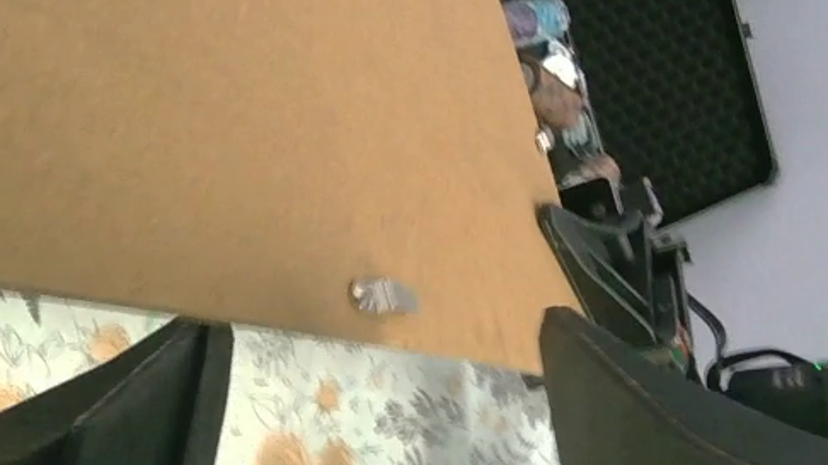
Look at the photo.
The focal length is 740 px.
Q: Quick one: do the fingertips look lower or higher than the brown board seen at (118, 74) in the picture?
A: lower
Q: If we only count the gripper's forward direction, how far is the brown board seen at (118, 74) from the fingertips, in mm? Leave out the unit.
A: 24
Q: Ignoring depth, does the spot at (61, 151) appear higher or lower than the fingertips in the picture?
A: higher
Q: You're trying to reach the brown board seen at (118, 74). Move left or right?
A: left
